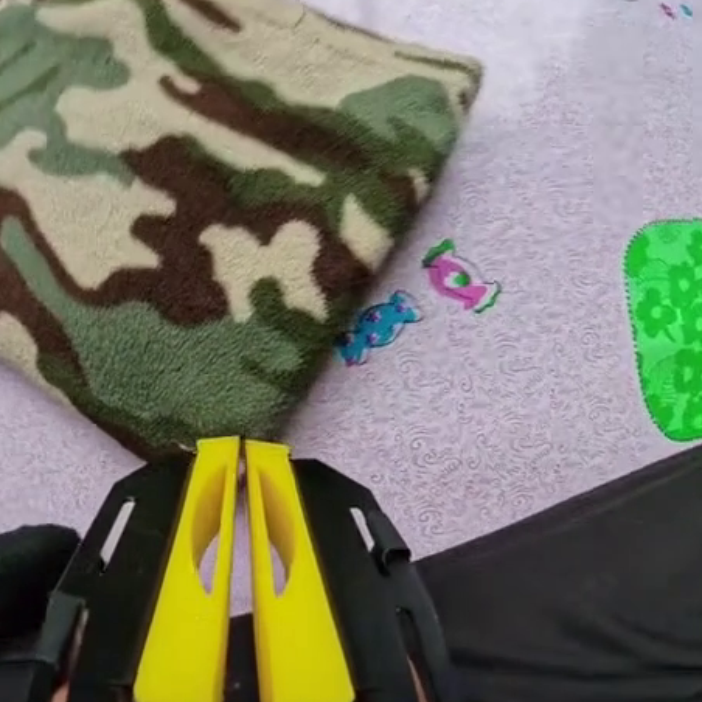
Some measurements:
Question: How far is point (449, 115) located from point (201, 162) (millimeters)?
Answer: approx. 133 mm

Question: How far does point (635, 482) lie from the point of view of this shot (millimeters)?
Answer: approx. 223 mm

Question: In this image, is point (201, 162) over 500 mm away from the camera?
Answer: no

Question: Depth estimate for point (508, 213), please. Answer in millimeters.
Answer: approx. 248 mm

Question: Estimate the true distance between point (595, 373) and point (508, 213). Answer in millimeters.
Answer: approx. 103 mm

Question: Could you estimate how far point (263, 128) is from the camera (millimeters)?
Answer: approx. 223 mm

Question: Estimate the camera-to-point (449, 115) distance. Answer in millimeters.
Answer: approx. 219 mm

